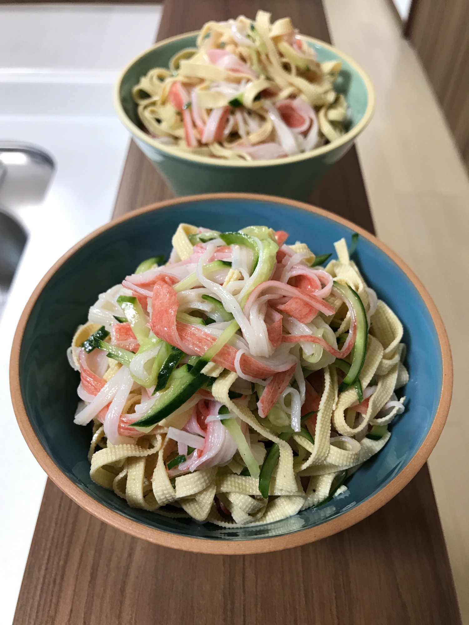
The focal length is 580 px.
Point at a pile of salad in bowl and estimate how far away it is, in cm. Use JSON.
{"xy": [238, 378], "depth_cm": 21.2}
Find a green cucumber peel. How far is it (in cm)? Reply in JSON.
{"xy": [358, 338], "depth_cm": 22.3}
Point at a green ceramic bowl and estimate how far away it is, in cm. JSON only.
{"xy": [254, 171], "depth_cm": 27.2}
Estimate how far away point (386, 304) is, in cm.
25.2
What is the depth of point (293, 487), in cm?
20.9
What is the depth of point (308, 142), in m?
0.314
